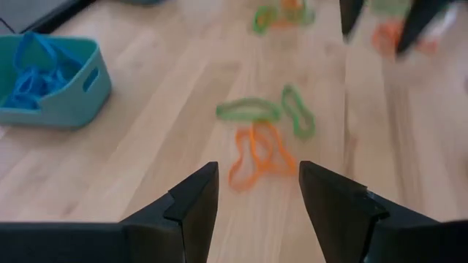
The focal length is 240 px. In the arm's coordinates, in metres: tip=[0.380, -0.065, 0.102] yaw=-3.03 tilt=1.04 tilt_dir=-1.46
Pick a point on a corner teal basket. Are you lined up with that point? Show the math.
Corner teal basket: pixel (70, 106)
Going straight down, the gripper lands at: (248, 242)
Gap right in the image ≈ -0.182 m
Gap up in the image ≈ 0.122 m
Image right, in the arm's axes = (cos(yaw), sin(yaw)) = (cos(-3.03), sin(-3.03)) = (-0.994, -0.111)
Image up, in the arm's axes = (-sin(yaw), cos(yaw)) = (0.111, -0.994)
Move = gap right * image right + gap up * image up = -0.182 * (-0.994, -0.111) + 0.122 * (0.111, -0.994) = (0.194, -0.101) m
New position = tip + move = (0.380, -0.065) + (0.194, -0.101) = (0.574, -0.166) m
Length of the move = sqrt(0.194^2 + (-0.101)^2) = 0.219 m
Lined up (within 0.02 m)? 0.219 >= 0.02, so no
